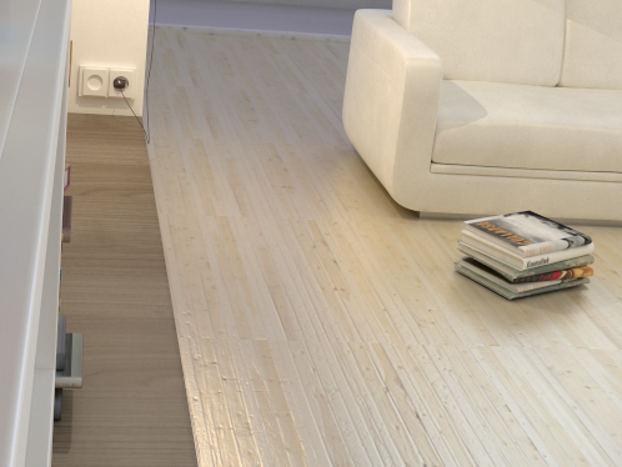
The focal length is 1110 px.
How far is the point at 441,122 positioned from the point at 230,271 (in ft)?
3.16

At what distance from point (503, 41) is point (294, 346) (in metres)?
1.90

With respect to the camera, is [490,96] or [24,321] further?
[490,96]

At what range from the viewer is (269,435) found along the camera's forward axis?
2.40 meters

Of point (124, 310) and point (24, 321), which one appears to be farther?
point (124, 310)

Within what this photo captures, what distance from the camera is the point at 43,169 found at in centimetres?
48

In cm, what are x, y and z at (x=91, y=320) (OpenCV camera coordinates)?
(-49, 19, 244)

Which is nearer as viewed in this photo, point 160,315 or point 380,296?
point 160,315

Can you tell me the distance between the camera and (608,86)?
4359mm

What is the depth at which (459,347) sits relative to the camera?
2926 mm

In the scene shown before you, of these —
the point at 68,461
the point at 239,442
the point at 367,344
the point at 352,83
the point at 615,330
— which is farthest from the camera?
the point at 352,83

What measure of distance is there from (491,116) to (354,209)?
56 centimetres

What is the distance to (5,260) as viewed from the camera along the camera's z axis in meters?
0.38

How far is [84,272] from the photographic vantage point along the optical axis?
2.68m

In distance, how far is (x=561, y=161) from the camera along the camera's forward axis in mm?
3826

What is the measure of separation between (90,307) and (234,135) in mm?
2156

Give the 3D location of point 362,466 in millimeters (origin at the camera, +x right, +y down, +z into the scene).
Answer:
(105, 480, 2338)

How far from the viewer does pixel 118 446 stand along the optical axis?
1.99 meters

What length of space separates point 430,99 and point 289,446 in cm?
163

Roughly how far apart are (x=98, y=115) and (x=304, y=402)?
1854 mm

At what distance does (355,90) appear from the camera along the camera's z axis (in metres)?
4.25

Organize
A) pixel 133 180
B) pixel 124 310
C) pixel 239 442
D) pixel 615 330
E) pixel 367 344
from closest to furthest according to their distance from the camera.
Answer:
pixel 239 442, pixel 124 310, pixel 367 344, pixel 615 330, pixel 133 180

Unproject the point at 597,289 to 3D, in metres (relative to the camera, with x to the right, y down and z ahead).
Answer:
(0.86, 0.16, 3.42)
